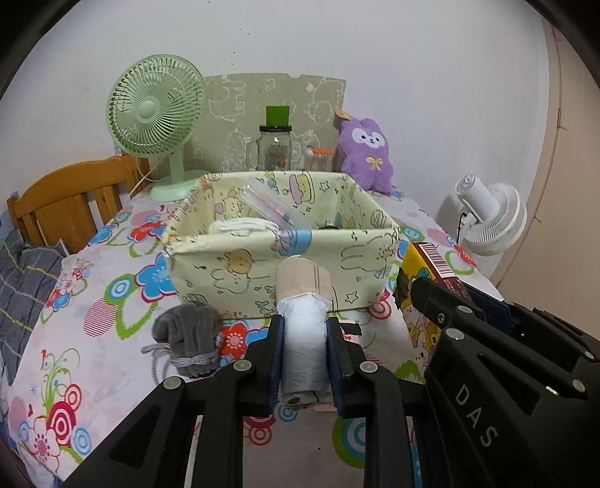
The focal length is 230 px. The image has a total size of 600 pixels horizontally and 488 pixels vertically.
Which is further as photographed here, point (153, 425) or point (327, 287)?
point (327, 287)

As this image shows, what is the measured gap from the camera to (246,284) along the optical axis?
0.589 ft

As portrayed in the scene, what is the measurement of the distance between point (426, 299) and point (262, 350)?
85 mm

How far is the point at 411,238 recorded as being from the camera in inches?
14.32

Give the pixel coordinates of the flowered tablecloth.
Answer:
[94, 338]

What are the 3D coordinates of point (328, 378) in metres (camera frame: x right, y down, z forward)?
(0.011, 0.050, 0.091)

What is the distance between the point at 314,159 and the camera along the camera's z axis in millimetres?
524

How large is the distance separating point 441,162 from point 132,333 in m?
0.905

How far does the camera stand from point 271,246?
0.161 m

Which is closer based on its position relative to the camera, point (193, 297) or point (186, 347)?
point (186, 347)

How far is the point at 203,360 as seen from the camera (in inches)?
5.98

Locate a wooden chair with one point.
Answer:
(68, 203)

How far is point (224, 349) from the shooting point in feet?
0.618

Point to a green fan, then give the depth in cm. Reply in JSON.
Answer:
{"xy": [158, 113], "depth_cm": 28.2}

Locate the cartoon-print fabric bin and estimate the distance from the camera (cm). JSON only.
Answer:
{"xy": [250, 275], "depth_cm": 17.6}

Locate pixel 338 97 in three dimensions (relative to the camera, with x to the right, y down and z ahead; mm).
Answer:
(95, -441, 499)

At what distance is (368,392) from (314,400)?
0.030 meters

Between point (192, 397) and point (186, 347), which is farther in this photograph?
point (186, 347)

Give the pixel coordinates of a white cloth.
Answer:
(240, 227)

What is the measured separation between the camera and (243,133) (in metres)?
0.533

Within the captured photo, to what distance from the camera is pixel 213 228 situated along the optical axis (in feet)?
0.759

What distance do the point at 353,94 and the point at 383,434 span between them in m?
0.682

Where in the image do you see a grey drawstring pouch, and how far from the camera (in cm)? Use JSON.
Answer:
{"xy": [188, 338], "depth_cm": 14.9}
